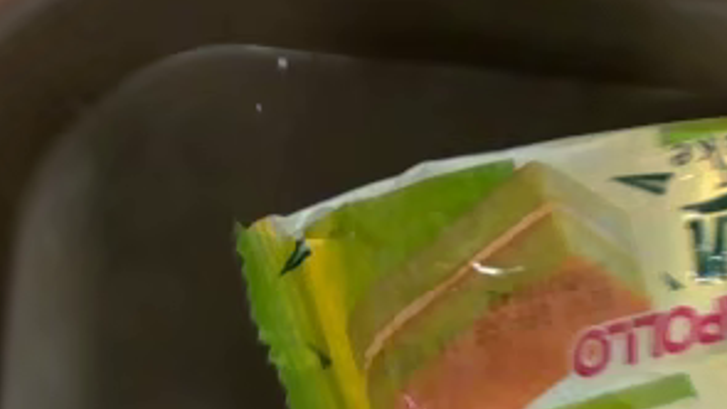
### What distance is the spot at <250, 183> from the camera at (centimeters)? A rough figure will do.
13 cm, roughly.

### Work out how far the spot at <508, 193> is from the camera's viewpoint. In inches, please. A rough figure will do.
Its depth is about 5 in.

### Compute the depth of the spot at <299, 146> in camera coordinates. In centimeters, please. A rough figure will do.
Roughly 13 cm.

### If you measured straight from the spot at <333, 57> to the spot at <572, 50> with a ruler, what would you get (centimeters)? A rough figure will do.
Looks like 4 cm.

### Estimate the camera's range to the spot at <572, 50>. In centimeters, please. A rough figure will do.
Approximately 14 cm.

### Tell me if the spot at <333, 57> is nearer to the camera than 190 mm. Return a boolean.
True

